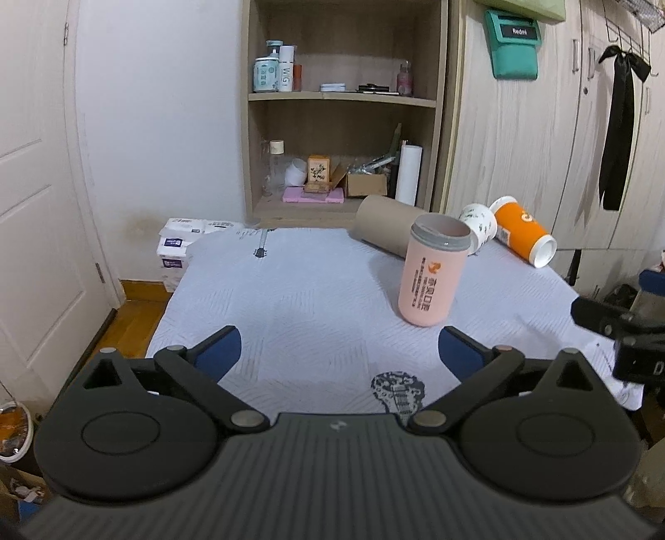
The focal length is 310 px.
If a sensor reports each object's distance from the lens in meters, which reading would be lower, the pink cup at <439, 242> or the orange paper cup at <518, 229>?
the pink cup

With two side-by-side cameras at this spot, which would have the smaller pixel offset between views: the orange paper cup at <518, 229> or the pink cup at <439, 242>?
the orange paper cup

